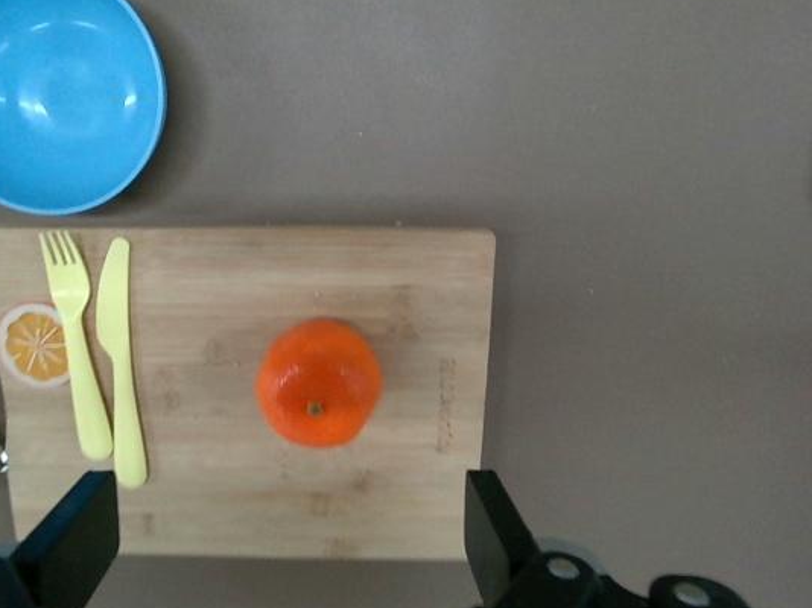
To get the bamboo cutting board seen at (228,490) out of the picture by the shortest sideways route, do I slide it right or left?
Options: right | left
left
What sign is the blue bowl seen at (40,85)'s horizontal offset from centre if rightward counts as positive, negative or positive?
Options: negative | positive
negative
